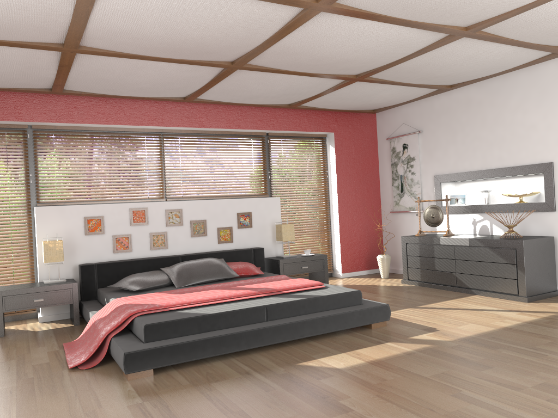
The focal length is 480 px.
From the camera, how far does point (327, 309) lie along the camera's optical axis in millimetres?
3957

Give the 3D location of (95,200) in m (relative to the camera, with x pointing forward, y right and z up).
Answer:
(5.55, -2.11, 0.10)

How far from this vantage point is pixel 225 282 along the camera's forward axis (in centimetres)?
503

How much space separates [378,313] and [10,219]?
12.9 feet

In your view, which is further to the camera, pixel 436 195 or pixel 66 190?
pixel 436 195

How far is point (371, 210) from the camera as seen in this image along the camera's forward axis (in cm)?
726

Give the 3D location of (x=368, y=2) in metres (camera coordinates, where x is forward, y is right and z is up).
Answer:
(3.20, 0.59, 1.37)

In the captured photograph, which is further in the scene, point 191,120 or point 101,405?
point 191,120

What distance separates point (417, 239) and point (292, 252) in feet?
5.70

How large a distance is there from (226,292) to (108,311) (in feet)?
3.20

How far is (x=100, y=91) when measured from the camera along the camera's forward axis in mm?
4986

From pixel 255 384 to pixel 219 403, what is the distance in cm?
31

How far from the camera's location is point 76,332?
4.48m

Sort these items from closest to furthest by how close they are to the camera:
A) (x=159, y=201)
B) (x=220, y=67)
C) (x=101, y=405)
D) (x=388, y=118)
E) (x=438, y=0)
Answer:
(x=101, y=405)
(x=438, y=0)
(x=220, y=67)
(x=159, y=201)
(x=388, y=118)

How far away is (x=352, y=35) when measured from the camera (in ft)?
12.2

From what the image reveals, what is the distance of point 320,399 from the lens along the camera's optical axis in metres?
2.60

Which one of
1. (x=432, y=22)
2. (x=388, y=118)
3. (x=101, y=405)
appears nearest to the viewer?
(x=101, y=405)

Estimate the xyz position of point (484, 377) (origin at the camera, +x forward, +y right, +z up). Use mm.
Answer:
(2793, 1189, -975)

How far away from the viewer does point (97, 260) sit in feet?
17.3

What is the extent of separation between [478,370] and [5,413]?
271 centimetres

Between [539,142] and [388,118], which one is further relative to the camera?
[388,118]

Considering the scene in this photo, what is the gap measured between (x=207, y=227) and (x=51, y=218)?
1729 mm

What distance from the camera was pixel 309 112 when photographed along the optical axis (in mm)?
6778
